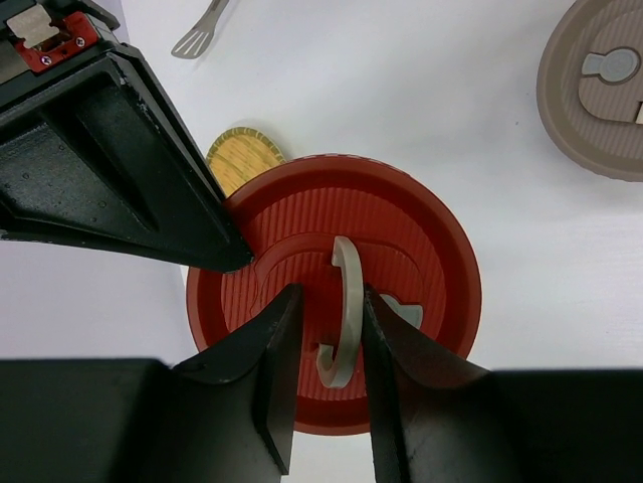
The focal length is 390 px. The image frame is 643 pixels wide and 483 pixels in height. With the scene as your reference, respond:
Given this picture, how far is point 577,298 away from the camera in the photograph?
0.296 m

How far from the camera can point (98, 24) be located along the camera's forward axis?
10.9cm

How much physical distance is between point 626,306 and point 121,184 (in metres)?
0.325

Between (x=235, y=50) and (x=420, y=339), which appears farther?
(x=235, y=50)

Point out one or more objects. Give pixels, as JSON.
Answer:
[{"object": "pale ring handle", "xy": [351, 303]}]

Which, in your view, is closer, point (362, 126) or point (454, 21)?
point (454, 21)

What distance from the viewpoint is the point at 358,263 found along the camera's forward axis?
0.453 ft

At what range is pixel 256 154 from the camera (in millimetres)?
466

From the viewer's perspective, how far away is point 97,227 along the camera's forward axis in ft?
0.418

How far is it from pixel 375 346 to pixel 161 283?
0.625m

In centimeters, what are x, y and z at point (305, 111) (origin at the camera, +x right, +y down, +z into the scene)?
(-2.3, -14.2, 42.5)

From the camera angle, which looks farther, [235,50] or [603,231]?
[235,50]

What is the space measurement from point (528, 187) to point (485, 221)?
4.3 centimetres

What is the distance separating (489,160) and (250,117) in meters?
0.292

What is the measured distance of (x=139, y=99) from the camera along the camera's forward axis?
0.109 metres

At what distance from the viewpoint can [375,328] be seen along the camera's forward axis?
0.098 meters

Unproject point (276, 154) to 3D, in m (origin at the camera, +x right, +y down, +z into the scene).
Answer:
(-0.055, -0.097, 0.436)

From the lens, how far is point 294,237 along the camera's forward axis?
0.151m
